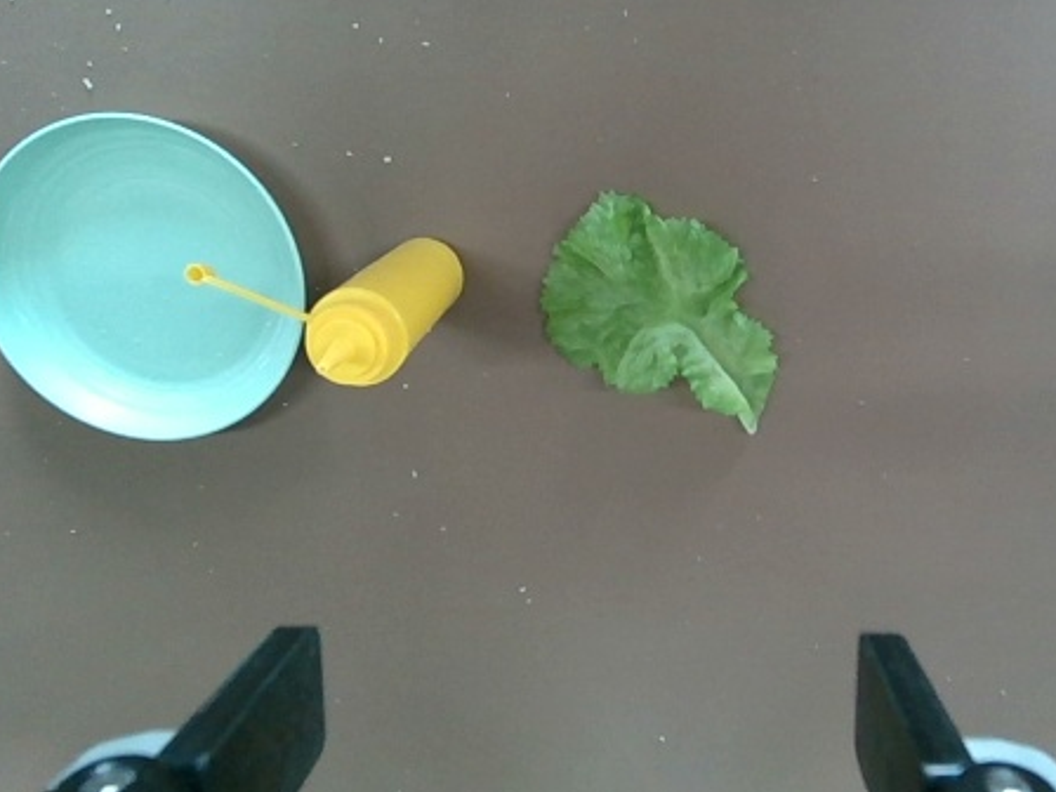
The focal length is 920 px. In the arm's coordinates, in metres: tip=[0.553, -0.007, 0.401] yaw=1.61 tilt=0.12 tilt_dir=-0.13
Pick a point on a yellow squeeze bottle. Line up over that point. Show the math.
Yellow squeeze bottle: pixel (385, 312)
Going straight down, the gripper lands at: (646, 269)
Offset right in the image ≈ -0.118 m
Offset up in the image ≈ 0.005 m (as if seen from straight overhead; perspective puts the point's pixel below the landing spot)
Image right, in the arm's axes = (cos(yaw), sin(yaw)) = (cos(1.61), sin(1.61)) = (-0.039, 0.999)
Image up, in the arm's axes = (-sin(yaw), cos(yaw)) = (-0.999, -0.039)
Move = offset right × image right + offset up × image up = -0.118 × (-0.039, 0.999) + 0.005 × (-0.999, -0.039) = (0.000, -0.118) m
Goal = tip + move = (0.553, -0.007) + (0.000, -0.118) = (0.553, -0.125) m
Length of the move = √(0.000² + (-0.118)²) = 0.118 m
Already lined up (within 0.02 m)? 0.118 ≥ 0.02, so no
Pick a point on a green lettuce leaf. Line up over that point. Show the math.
Green lettuce leaf: pixel (658, 309)
Going straight down, the gripper lands at: (646, 269)
Offset right in the image ≈ 0.007 m
Offset up in the image ≈ -0.024 m
Image right, in the arm's axes = (cos(yaw), sin(yaw)) = (cos(1.61), sin(1.61)) = (-0.039, 0.999)
Image up, in the arm's axes = (-sin(yaw), cos(yaw)) = (-0.999, -0.039)
Move = offset right × image right + offset up × image up = 0.007 × (-0.039, 0.999) + (-0.024) × (-0.999, -0.039) = (0.024, 0.008) m
Goal = tip + move = (0.553, -0.007) + (0.024, 0.008) = (0.577, 0.001) m
Length of the move = √(0.024² + 0.008²) = 0.025 m
Already lined up (within 0.02 m)? 0.025 ≥ 0.02, so no
